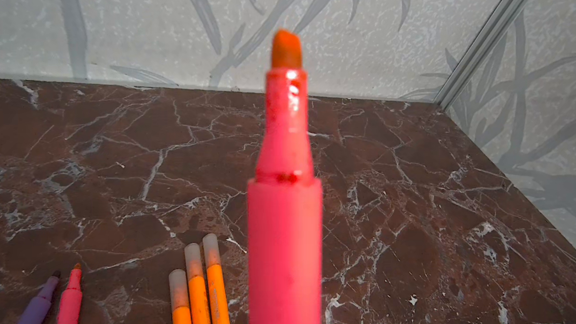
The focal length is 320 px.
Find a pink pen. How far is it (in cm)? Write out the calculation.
Pixel: (286, 189)
Edge pixels: (248, 246), (321, 246)
Size in pixels = 321 - 248 = 73 px
Physical size ≈ 1.4 cm
Depth = focal length * physical size / size in pixels = 320 * 1.4 / 73 = 6.1 cm
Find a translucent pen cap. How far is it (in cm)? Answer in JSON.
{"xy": [177, 277], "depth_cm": 29.9}
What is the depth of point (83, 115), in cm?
41.2
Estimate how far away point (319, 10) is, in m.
0.56
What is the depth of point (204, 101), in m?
0.51
